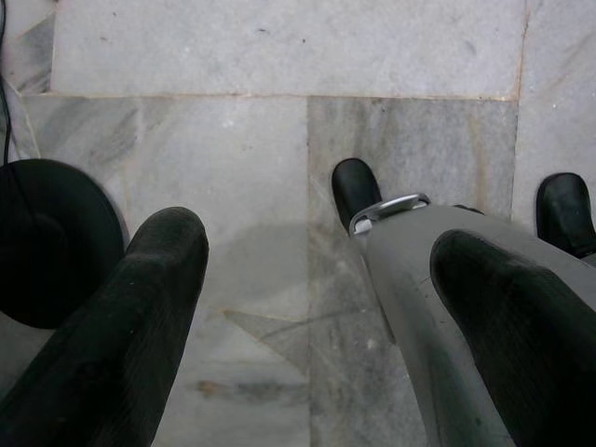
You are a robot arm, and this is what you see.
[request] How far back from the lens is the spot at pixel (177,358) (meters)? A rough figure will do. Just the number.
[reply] 0.08
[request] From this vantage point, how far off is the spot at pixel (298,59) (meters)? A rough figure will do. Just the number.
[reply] 0.56
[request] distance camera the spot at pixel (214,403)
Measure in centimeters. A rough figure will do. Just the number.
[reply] 67
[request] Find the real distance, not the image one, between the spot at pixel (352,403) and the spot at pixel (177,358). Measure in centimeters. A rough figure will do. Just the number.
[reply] 64
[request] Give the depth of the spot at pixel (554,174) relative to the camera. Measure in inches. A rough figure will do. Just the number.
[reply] 22
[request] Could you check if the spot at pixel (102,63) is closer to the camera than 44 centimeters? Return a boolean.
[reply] false
